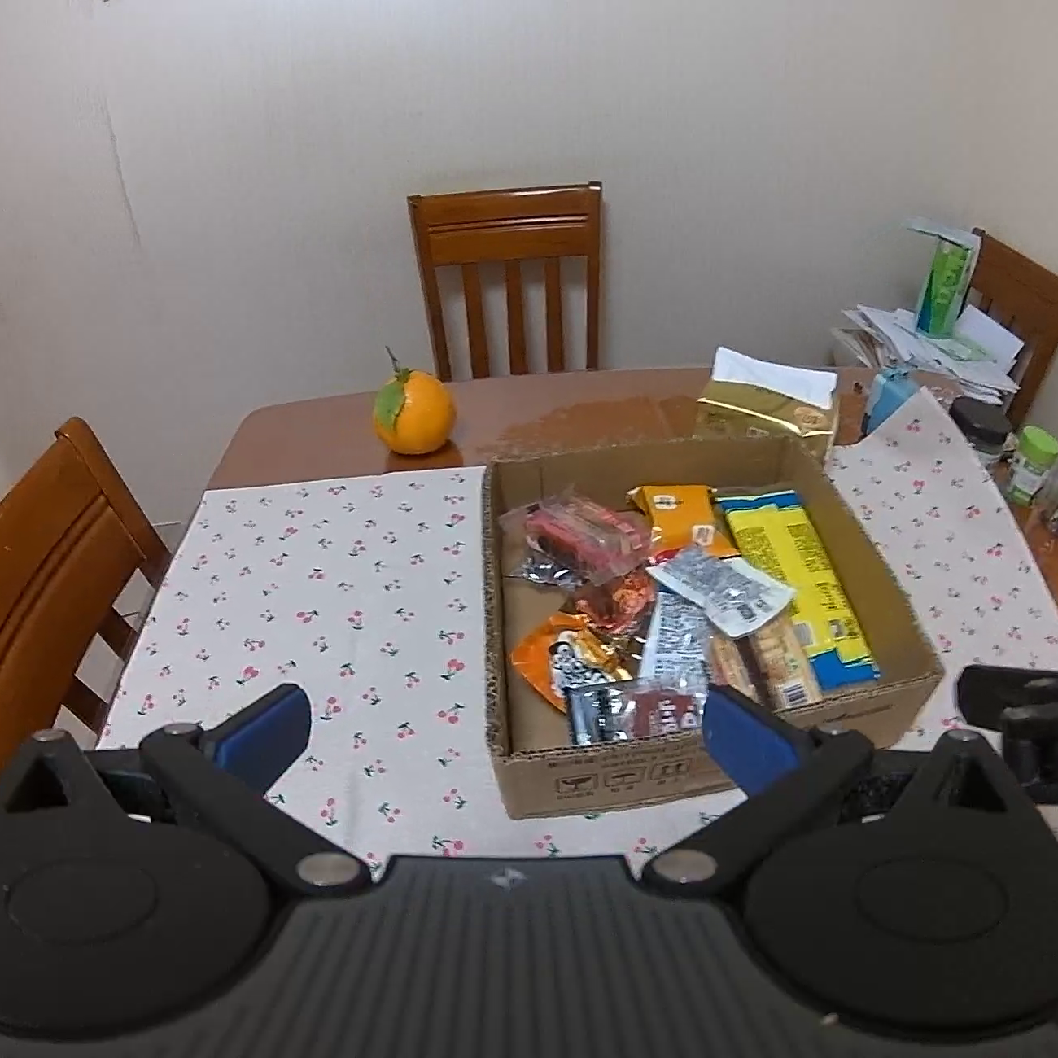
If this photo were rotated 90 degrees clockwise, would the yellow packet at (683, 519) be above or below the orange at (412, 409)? below
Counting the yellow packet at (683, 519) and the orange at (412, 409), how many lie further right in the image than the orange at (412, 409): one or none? one
